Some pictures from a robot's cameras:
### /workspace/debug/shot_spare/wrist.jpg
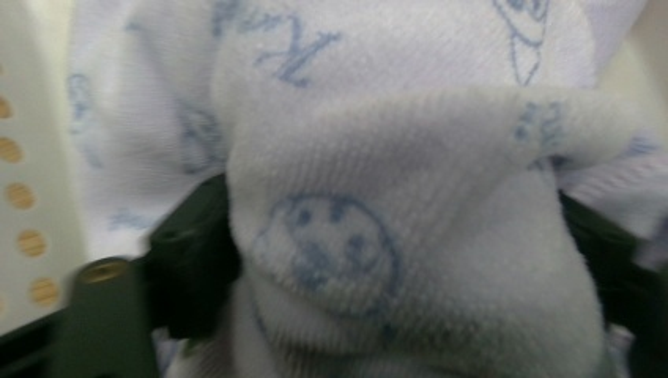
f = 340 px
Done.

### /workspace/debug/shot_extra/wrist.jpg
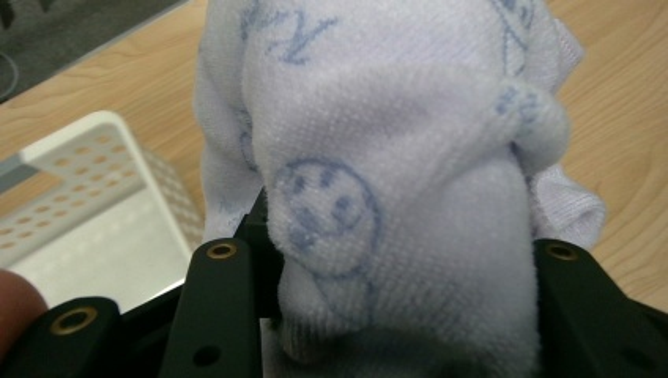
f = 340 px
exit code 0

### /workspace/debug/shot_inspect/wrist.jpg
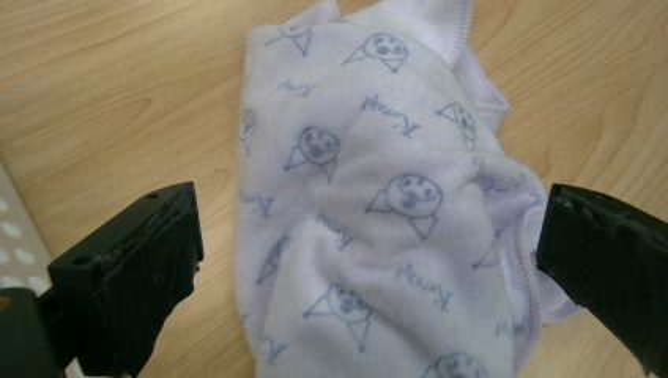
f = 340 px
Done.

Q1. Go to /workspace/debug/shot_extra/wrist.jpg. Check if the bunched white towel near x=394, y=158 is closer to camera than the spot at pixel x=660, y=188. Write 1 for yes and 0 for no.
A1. 1

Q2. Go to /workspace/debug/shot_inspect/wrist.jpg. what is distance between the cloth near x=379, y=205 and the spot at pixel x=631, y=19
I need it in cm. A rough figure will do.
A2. 27

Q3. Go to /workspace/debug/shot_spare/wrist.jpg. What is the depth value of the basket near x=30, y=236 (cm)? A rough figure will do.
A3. 11

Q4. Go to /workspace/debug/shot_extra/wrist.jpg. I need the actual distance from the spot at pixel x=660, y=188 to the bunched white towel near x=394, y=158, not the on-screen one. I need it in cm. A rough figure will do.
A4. 33

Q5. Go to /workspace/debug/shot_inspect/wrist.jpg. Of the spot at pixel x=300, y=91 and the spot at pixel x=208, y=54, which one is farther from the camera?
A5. spot at pixel x=208, y=54

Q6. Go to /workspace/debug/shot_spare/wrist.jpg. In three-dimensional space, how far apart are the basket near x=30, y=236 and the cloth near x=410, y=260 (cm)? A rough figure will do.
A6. 12

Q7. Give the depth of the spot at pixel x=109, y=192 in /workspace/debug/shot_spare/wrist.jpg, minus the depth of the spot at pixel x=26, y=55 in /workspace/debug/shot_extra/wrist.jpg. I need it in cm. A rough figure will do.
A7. -103

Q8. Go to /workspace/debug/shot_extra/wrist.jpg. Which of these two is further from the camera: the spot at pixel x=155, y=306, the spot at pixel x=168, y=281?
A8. spot at pixel x=168, y=281

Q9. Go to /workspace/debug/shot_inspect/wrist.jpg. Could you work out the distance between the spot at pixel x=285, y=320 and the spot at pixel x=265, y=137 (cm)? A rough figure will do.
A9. 8

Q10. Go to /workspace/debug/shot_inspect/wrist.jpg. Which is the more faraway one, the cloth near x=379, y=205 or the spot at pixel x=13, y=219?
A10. spot at pixel x=13, y=219

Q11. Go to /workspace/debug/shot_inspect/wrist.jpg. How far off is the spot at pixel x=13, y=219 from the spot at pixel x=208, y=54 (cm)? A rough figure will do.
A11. 13

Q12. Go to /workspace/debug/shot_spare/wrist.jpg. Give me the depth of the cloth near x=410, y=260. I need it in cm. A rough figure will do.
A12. 7

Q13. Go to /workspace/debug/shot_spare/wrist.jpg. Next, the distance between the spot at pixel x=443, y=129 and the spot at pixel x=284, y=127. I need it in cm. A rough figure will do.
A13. 3

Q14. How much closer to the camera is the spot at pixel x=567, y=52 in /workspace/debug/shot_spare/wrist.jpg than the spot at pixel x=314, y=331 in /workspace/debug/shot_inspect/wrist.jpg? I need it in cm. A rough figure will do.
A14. 6

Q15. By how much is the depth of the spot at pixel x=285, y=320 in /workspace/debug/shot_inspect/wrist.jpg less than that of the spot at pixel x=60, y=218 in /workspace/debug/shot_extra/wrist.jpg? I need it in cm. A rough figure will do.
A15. 12

